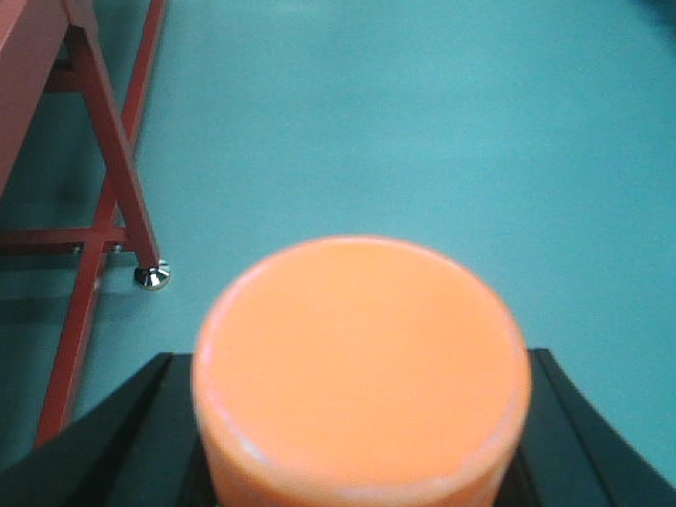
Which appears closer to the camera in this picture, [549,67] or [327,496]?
[327,496]

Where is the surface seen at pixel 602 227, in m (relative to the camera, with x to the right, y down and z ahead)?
(0.645, -0.065, 1.514)

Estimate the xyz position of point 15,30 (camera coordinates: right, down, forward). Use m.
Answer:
(-0.354, -0.245, 0.675)

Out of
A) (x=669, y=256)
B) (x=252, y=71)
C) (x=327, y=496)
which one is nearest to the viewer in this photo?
(x=327, y=496)

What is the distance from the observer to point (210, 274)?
1406 millimetres

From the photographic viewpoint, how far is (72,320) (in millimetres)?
1264

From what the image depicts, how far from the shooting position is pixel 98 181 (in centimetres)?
166.3

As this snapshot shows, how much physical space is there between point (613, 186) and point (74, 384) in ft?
4.42

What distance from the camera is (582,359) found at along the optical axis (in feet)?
4.24

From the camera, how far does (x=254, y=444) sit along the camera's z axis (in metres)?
0.08

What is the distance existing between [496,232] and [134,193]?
83.9 centimetres

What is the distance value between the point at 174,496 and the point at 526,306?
4.433ft

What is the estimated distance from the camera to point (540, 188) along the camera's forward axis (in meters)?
1.60

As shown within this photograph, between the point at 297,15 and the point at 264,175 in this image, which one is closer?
the point at 264,175

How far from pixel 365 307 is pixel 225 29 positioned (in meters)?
2.19

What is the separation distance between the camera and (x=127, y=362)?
1.28 meters

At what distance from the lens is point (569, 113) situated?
5.925 feet
